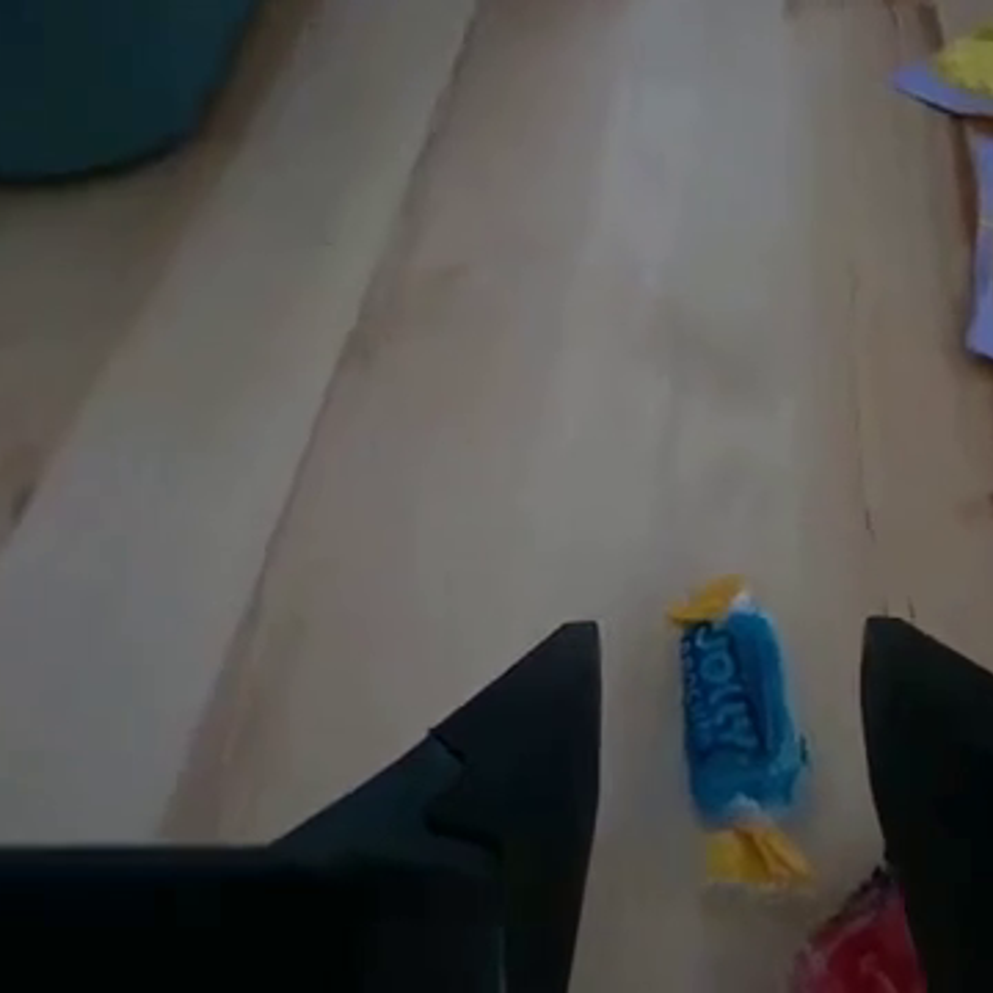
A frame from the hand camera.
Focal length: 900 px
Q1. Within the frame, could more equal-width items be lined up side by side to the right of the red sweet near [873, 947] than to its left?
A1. no

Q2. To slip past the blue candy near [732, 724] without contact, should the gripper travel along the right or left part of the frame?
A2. left

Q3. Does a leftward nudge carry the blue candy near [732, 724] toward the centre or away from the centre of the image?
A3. toward the centre

